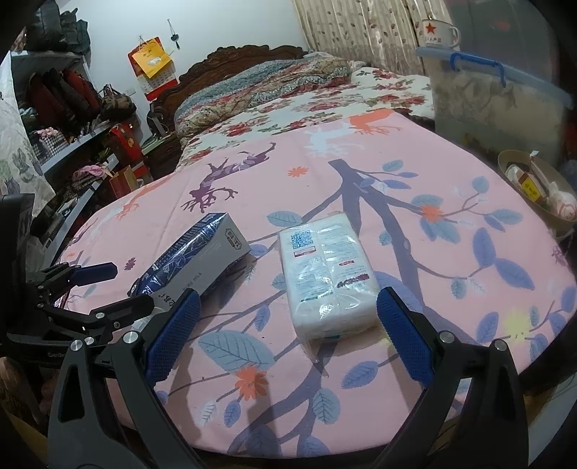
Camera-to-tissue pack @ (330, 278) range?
14.4 cm
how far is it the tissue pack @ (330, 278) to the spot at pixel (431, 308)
8.6 cm
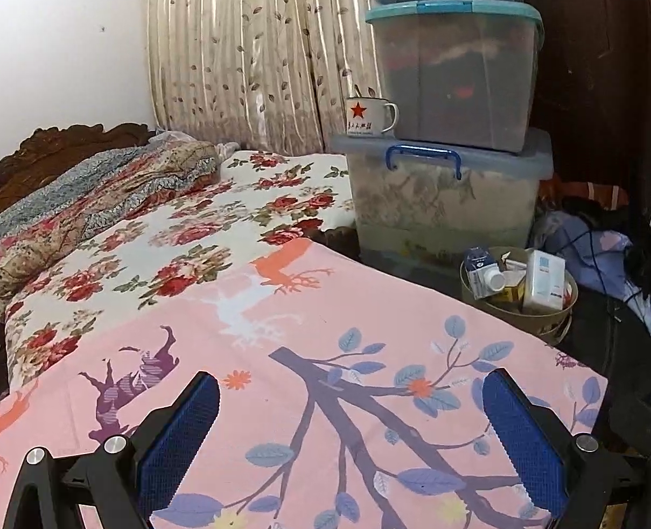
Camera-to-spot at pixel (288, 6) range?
118.8 cm
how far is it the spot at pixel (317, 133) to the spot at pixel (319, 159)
19.2 cm
